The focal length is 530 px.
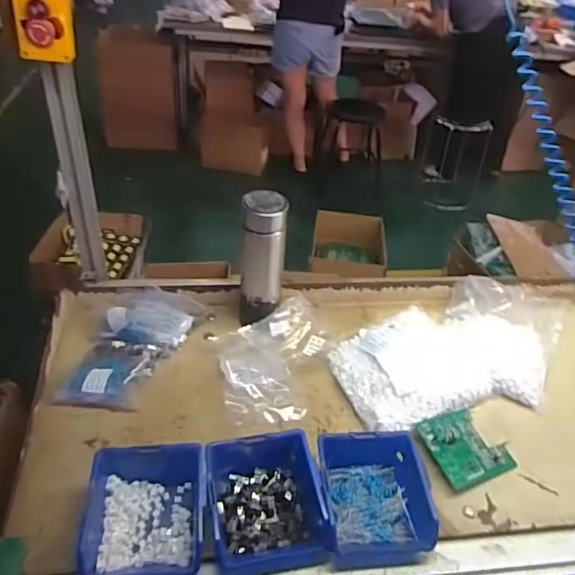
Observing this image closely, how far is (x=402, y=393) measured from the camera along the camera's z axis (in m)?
0.72

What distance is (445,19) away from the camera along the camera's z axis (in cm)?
241.8

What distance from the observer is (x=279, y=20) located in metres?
2.41

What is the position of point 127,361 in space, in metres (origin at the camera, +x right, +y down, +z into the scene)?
(-0.222, 0.102, 0.748)

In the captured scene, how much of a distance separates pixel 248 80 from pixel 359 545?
260.4 centimetres

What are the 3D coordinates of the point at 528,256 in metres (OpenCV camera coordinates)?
(0.824, -0.107, 1.806)

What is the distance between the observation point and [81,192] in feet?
3.25

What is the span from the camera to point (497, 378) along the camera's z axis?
77.1 cm

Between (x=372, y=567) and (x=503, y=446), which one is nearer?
(x=372, y=567)

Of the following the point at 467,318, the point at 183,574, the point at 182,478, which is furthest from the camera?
the point at 467,318

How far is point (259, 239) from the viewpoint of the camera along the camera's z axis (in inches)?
28.75

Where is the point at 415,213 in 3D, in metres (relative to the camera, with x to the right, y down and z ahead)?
(0.695, -0.401, 2.881)

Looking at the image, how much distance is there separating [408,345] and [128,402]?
0.40 metres

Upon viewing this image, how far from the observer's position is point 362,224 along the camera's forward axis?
1931mm

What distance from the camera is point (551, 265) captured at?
1.77m

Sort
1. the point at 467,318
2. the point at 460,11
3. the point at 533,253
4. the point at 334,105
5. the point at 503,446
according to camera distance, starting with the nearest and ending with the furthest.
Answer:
the point at 503,446, the point at 467,318, the point at 533,253, the point at 460,11, the point at 334,105

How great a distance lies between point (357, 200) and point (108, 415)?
2386 millimetres

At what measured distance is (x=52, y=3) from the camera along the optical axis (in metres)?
0.74

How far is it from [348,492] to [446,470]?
0.13 metres

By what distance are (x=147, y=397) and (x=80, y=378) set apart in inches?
3.56

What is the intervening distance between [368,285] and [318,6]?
1.85 m

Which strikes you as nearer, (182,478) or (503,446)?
(182,478)

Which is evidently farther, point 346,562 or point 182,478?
point 182,478
